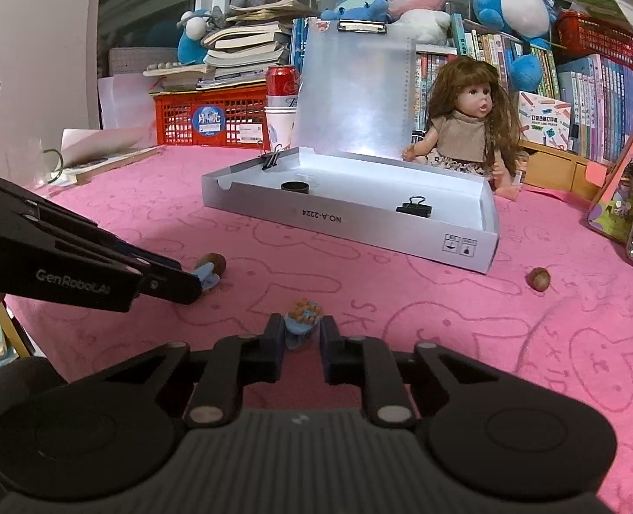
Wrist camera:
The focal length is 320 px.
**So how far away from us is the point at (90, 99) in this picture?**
approx. 55.0cm

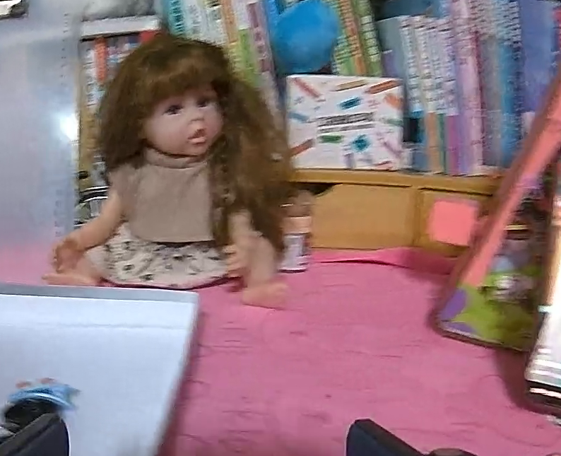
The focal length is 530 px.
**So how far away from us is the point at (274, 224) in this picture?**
approx. 46.8cm

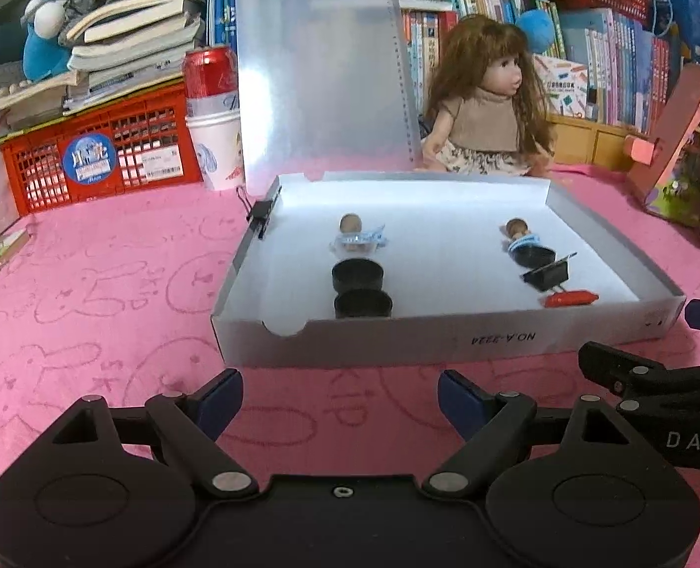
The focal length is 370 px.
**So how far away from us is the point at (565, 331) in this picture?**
approx. 18.1cm

